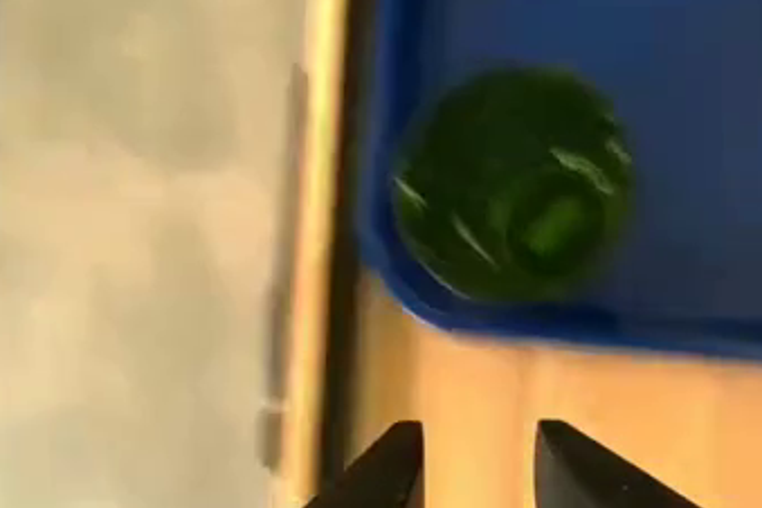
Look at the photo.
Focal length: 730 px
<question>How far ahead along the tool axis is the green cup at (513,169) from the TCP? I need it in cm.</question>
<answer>The green cup at (513,169) is 18.8 cm ahead.</answer>
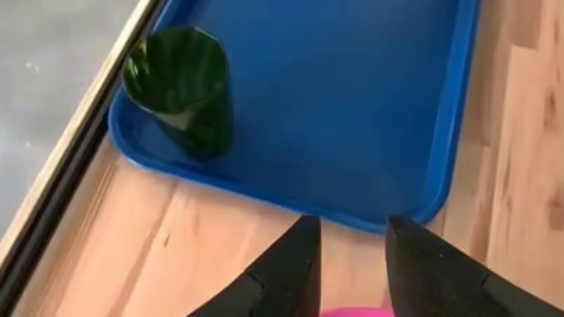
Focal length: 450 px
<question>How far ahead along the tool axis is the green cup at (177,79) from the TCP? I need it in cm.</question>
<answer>The green cup at (177,79) is 32.3 cm ahead.</answer>
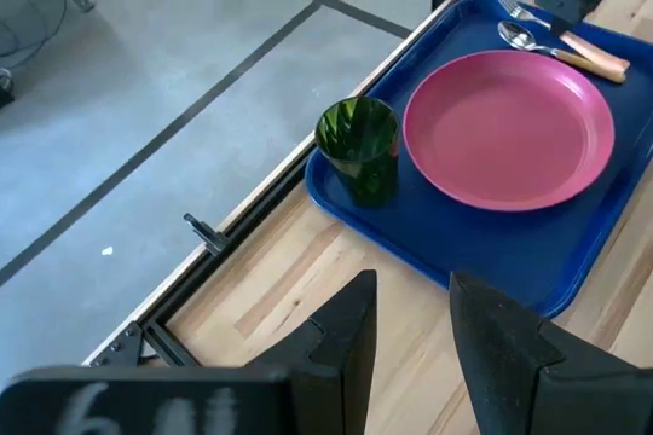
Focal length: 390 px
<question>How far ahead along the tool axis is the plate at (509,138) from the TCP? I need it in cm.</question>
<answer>The plate at (509,138) is 41.9 cm ahead.</answer>
